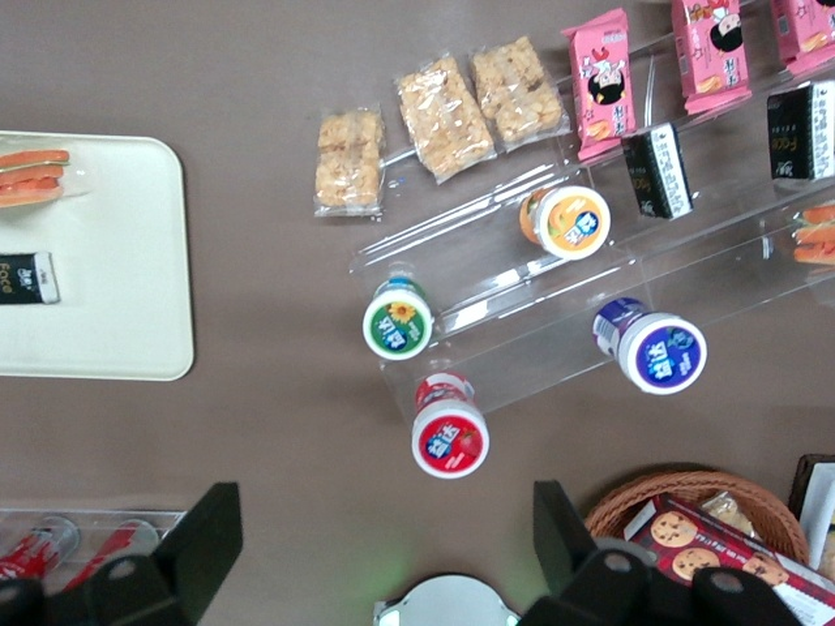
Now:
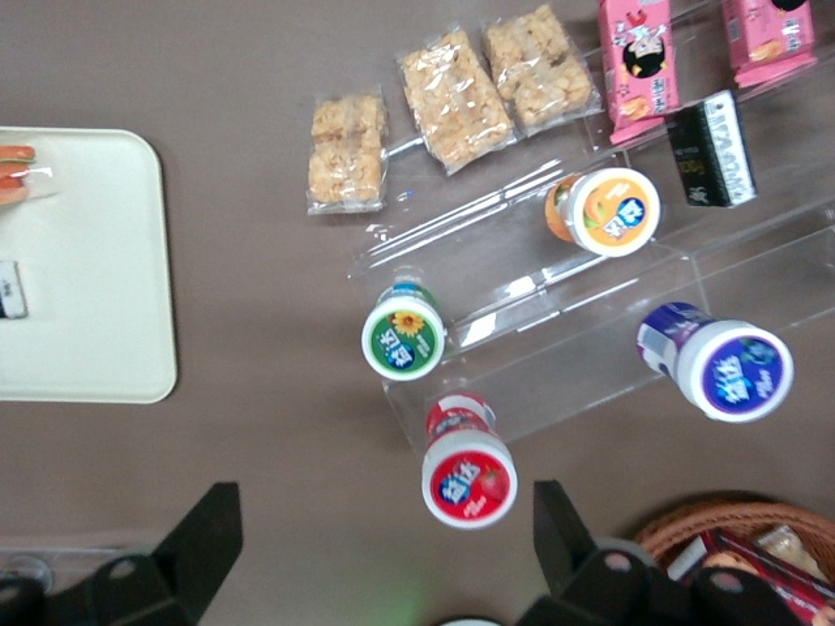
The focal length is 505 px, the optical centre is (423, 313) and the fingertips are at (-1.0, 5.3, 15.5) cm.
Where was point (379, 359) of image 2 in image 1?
[377, 342]
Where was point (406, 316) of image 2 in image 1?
[401, 306]
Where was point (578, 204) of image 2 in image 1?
[543, 215]
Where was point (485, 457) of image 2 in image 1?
[464, 422]
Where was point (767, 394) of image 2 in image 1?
[687, 372]
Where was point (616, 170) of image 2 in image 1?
[575, 188]
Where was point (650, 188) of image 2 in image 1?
[602, 203]
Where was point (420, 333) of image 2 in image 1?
[412, 320]
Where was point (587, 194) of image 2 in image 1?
[551, 208]
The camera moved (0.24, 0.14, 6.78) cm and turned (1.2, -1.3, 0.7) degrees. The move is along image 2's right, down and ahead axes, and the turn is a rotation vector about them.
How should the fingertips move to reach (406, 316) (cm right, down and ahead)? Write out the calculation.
In image 1: (401, 306)
Lens distortion: small
With the camera's turn undone = (401, 306) rotated by (-1.2, 1.3, -0.7) degrees = (412, 317)
Shift in x = 412 - 406 = 6 px, too small to triangulate
Depth by eye: about 32.7 cm
Right of the camera = (x - centre x) * depth / focal length = (406 - 423) * 32.7 / 505 = -1.1 cm
Down from the camera = (y - centre y) * depth / focal length = (316 - 313) * 32.7 / 505 = 0.2 cm
From the fingertips = (right, down, depth) - fingertips = (-1.1, 0.2, 32.7) - (-1.0, 5.3, 15.5) = (-0.1, -5.1, 17.2) cm
Between the fingers? no
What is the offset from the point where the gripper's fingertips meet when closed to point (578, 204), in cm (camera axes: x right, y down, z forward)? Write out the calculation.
In image 1: (543, 215)
Lens distortion: small
With the camera's turn undone = (543, 215) rotated by (-1.2, 1.3, -0.7) degrees = (554, 224)
Shift in x = 554 - 578 = -24 px
Pixels from centre = 554 - 423 = 131 px
Depth = (focal length * move right - pixels from centre * move ahead) / shift = (505 * 0.24 - 131 * 6.78) / (-24) = (121.2 - 888.18) / (-24) = -766.98 / (-24) = 32.0 cm
Right of the camera = (x - centre x) * depth / focal length = (578 - 423) * 32.0 / 505 = 9.8 cm
Down from the camera = (y - centre y) * depth / focal length = (204 - 313) * 32.0 / 505 = -6.9 cm
From the fingertips = (right, down, depth) - fingertips = (9.8, -6.9, 32.0) - (-1.0, 5.3, 15.5) = (10.8, -12.2, 16.5) cm
Between the fingers? no
